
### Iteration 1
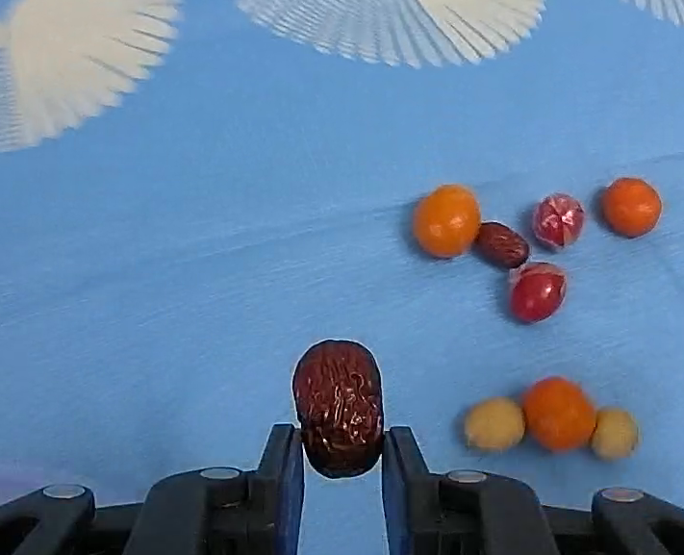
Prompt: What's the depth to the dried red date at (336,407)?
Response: 6.0 inches

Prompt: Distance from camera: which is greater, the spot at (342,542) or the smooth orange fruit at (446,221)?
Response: the smooth orange fruit at (446,221)

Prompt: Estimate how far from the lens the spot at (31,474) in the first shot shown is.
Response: 11.3 inches

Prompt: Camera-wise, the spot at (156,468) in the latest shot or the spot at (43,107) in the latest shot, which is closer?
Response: the spot at (156,468) in the latest shot


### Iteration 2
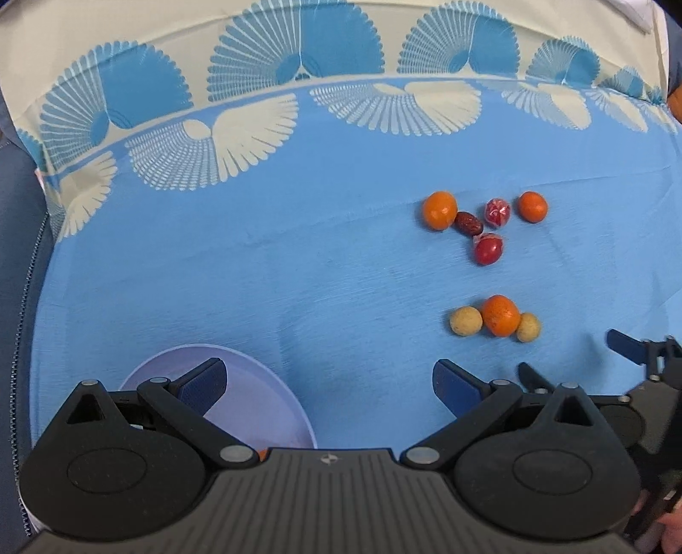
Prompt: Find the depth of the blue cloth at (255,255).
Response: 12.6 inches

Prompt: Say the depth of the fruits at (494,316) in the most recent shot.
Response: 9.6 inches


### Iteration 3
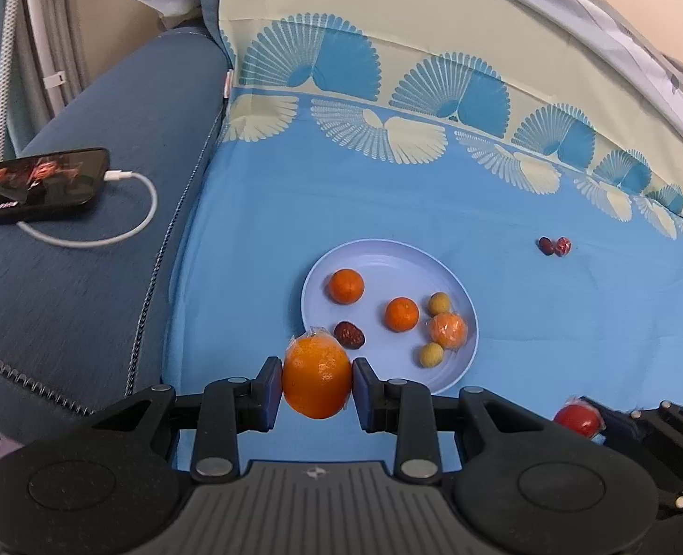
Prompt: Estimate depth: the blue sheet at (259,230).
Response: 17.0 inches

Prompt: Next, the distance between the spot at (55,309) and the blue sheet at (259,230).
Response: 11.1 inches

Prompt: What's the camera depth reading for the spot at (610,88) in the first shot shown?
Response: 19.3 inches


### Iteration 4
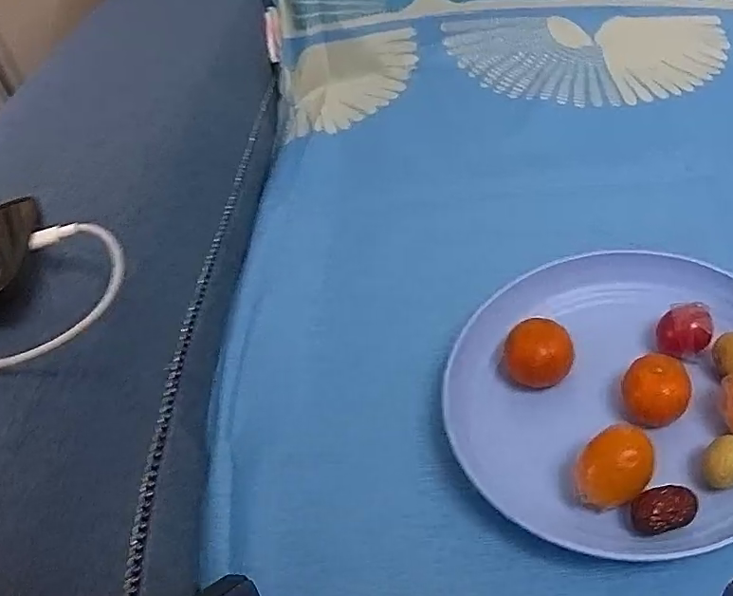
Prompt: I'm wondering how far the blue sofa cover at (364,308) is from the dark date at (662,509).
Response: 9.1 inches

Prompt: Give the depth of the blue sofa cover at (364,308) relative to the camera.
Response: 18.0 inches

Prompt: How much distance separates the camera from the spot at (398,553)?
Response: 12.9 inches

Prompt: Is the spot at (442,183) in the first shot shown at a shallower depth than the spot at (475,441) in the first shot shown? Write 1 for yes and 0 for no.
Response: 0

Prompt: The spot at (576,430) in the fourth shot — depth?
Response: 13.8 inches

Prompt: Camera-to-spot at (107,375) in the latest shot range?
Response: 13.2 inches

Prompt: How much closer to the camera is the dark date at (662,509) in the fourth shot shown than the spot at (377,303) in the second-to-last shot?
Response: 4.1 inches

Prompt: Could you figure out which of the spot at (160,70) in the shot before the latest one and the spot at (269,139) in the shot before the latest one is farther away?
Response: the spot at (269,139) in the shot before the latest one

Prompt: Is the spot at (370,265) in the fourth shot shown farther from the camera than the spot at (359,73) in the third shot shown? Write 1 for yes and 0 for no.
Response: 0

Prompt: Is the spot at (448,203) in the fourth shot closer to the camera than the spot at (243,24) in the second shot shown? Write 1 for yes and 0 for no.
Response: 0

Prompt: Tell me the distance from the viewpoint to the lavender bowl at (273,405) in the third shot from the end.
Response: 9.3 inches

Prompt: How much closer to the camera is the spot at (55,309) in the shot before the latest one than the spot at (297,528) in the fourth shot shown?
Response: 6.7 inches

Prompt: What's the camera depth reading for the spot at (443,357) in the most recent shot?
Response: 16.2 inches

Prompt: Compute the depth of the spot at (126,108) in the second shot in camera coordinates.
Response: 13.8 inches

